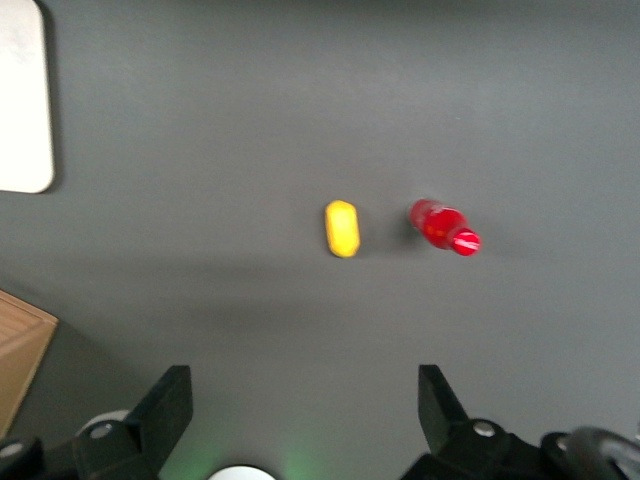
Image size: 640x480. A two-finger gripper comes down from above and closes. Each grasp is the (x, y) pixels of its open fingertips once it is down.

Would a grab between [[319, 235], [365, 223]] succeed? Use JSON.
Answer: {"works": true}

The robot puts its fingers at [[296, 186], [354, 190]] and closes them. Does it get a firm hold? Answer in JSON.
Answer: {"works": false, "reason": "misses"}

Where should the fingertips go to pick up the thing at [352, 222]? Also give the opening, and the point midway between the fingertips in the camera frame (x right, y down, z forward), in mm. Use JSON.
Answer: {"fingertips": [[321, 229], [363, 224]], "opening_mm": 61, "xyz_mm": [25, -19, 557]}

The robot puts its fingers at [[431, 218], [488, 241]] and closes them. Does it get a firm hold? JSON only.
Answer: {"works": true}

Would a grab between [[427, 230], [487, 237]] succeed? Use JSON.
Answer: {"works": true}

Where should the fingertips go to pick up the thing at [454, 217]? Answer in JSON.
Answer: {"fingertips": [[453, 257], [468, 217]]}

